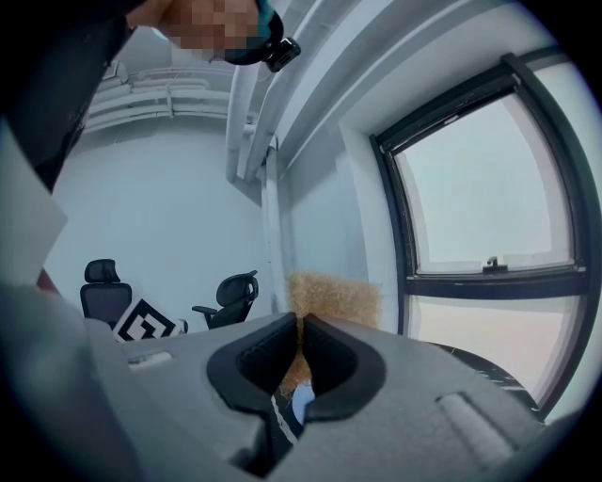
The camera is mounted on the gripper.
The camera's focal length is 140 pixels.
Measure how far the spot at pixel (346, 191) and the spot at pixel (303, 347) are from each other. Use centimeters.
64.6 centimeters.

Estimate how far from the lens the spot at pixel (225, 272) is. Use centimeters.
124.9 centimeters.

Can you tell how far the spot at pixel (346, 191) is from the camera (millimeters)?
623 millimeters.

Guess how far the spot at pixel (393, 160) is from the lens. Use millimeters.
671 millimeters.

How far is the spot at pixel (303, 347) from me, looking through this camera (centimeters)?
9.9 centimeters.

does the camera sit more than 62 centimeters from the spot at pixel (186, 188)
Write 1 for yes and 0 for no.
1

